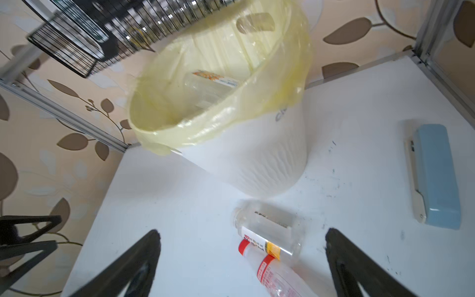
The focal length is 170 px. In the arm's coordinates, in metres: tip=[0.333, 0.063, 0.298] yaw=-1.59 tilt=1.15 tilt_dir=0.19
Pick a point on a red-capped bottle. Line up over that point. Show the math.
Red-capped bottle: pixel (277, 278)
Where the gripper would land: (305, 263)
Offset right in the picture ≈ -0.041 m
Offset up in the picture ≈ -0.020 m
Picture right, in the arm's axes = (cos(yaw), sin(yaw)) = (cos(-1.59), sin(-1.59)) = (-0.019, -1.000)
Picture up, in the arm's axes = (-sin(yaw), cos(yaw)) = (1.000, -0.019)
Move = offset right · picture right + offset up · picture up = -0.041 · (-0.019, -1.000) + (-0.020) · (1.000, -0.019) = (-0.019, 0.041) m
Goal = tip + move = (0.333, 0.063) + (-0.019, 0.041) = (0.314, 0.104) m
Length of the move = √((-0.019)² + 0.041²) = 0.045 m
Already lined up (within 0.02 m)? 0.045 ≥ 0.02, so no
